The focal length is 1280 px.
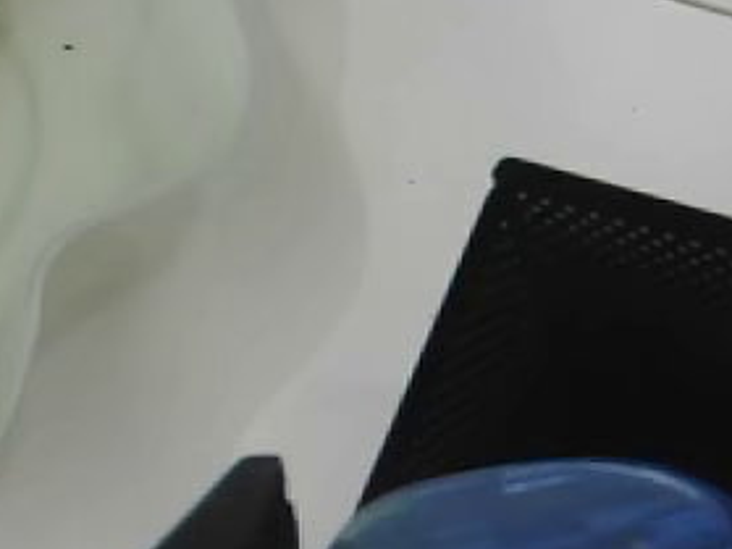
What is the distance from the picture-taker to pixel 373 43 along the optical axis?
29.9 centimetres

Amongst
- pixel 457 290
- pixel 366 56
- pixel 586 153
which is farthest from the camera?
pixel 366 56

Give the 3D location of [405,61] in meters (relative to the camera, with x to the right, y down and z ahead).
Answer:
(0.009, -0.049, 0.294)

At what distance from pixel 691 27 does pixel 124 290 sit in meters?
0.14

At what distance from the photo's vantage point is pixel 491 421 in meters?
0.15

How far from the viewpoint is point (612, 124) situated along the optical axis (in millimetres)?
275

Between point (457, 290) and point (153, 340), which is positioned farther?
point (153, 340)

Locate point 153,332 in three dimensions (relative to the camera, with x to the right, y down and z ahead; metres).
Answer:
(-0.044, 0.012, 0.283)

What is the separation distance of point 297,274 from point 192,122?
0.130ft

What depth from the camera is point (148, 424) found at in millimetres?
275

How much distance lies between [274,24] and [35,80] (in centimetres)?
5.7

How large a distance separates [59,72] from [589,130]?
0.13m

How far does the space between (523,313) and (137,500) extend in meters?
0.13

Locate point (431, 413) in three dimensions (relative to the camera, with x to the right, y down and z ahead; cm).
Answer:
(0.8, 1.6, 15.0)

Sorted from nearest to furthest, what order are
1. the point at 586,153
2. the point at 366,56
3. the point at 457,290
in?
the point at 457,290 < the point at 586,153 < the point at 366,56

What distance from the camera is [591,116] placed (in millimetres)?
277

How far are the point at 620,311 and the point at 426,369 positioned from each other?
2.6 cm

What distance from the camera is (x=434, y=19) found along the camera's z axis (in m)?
0.30

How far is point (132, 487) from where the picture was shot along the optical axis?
0.886ft

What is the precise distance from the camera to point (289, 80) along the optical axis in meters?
0.30

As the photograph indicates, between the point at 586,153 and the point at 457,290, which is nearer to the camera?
the point at 457,290

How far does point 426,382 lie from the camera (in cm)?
15.0

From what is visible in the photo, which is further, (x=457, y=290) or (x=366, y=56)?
(x=366, y=56)
